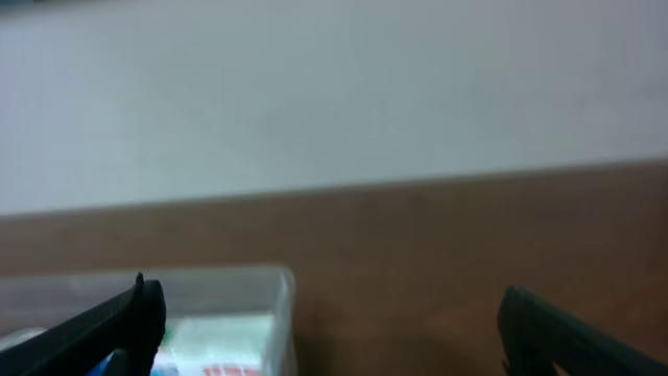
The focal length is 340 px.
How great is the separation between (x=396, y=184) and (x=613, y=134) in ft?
1.167

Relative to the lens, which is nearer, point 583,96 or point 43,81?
point 583,96

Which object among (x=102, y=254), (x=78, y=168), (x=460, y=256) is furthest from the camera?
(x=78, y=168)

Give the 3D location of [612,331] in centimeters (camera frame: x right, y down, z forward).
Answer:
(24.7, 12.7, 29.5)

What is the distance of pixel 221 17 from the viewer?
1.702 ft

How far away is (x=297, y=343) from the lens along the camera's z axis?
337mm

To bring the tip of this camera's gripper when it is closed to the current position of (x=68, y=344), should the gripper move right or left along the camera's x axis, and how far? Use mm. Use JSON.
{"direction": "left", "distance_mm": 48}

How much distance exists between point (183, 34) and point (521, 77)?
53.4cm

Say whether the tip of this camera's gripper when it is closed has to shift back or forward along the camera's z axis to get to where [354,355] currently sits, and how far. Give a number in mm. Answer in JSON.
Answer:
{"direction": "forward", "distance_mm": 218}

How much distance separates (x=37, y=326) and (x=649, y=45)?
0.833 metres

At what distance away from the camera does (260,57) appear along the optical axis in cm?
53.8

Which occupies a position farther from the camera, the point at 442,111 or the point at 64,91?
the point at 64,91

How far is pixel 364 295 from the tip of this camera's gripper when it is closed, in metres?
0.305

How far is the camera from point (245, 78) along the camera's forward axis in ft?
1.817

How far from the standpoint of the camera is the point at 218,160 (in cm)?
62.1

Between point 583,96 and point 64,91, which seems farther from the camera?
point 64,91

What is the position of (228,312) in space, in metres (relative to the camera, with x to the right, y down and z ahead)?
(-0.092, 0.113, 0.301)

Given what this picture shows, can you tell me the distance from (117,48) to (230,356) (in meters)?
0.537

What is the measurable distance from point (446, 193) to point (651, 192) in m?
0.279

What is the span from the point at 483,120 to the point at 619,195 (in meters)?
0.217

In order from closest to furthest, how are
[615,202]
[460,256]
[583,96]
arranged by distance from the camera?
[460,256]
[615,202]
[583,96]

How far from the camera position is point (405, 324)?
13.30 inches

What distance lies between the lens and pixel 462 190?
57.3 centimetres

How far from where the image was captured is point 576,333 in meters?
0.068

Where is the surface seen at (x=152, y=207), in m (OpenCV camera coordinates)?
(-0.359, 0.042, 0.680)

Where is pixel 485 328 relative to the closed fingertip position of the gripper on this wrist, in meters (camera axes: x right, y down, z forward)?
(0.147, 0.099, 0.223)

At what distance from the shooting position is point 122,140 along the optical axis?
2.041 ft
